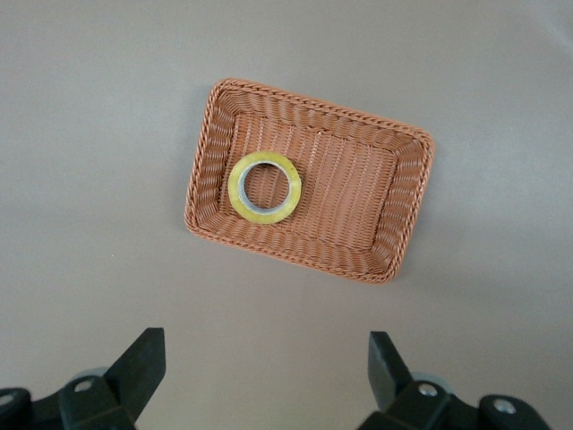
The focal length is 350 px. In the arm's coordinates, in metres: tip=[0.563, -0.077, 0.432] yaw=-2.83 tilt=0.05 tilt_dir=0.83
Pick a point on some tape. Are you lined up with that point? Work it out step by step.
Tape: pixel (260, 215)
Where the gripper would land: (294, 226)
Error right in the picture ≈ -0.051 m
Error up in the picture ≈ 0.026 m
Picture right, in the arm's axes = (cos(yaw), sin(yaw)) = (cos(-2.83), sin(-2.83)) = (-0.952, -0.307)
Picture up, in the arm's axes = (-sin(yaw), cos(yaw)) = (0.307, -0.952)
Move = error right × picture right + error up × picture up = -0.051 × (-0.952, -0.307) + 0.026 × (0.307, -0.952) = (0.057, -0.009) m
New position = tip + move = (0.563, -0.077) + (0.057, -0.009) = (0.620, -0.086) m
Distance to move = √(0.057² + (-0.009)²) = 0.058 m
Lined up (within 0.02 m)? 0.058 ≥ 0.02, so no
